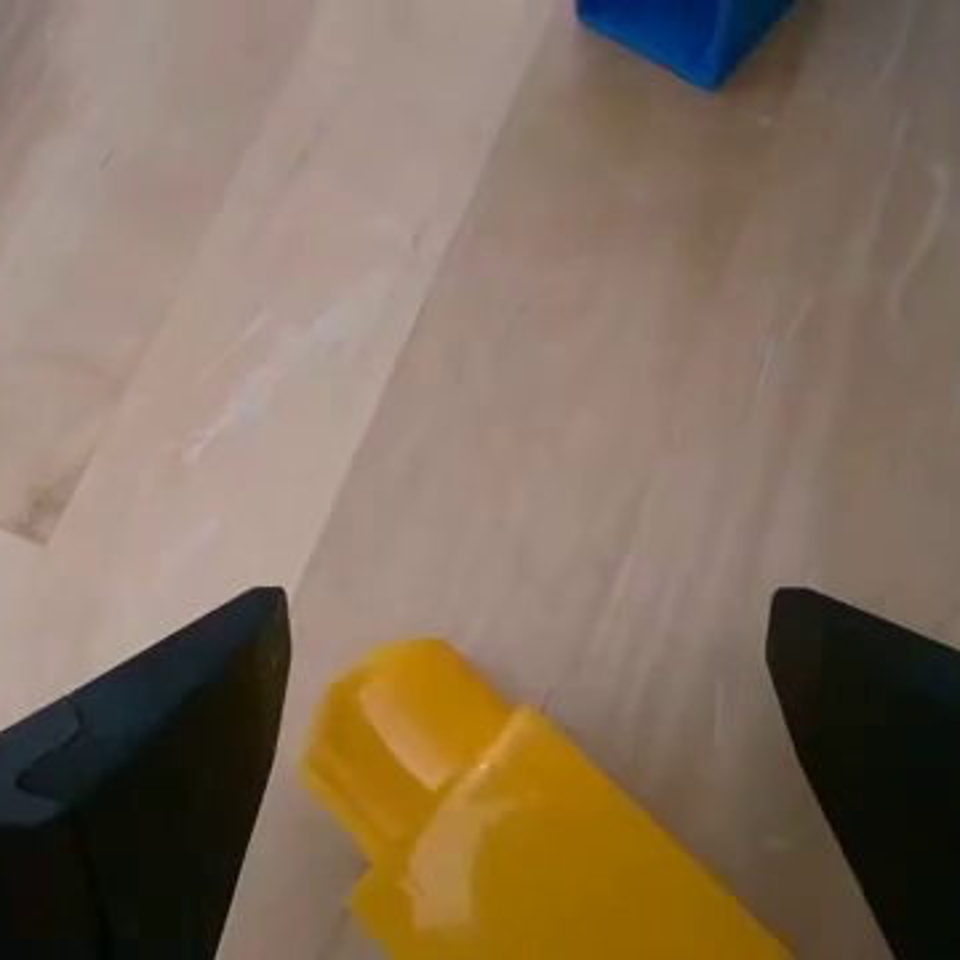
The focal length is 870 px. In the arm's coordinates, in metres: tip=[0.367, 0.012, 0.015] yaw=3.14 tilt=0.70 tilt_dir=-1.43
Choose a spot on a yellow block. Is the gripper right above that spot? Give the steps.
Yellow block: at (529, 868)
Spot straight below the gripper: (530, 665)
Error right in the picture ≈ 0.000 m
Error up in the picture ≈ -0.027 m
Picture right, in the arm's axes = (cos(yaw), sin(yaw)) = (cos(3.14), sin(3.14)) = (-1.000, 0.002)
Picture up, in the arm's axes = (-sin(yaw), cos(yaw)) = (-0.002, -1.000)
Move = error right · picture right + error up · picture up = 0.000 · (-1.000, 0.002) + (-0.027) · (-0.002, -1.000) = (0.000, 0.027) m
Goal = tip + move = (0.367, 0.012) + (0.000, 0.027) = (0.367, 0.039) m
Distance to move = √(0.000² + 0.027²) = 0.027 m
Lined up (within 0.02 m)? 0.027 ≥ 0.02, so no
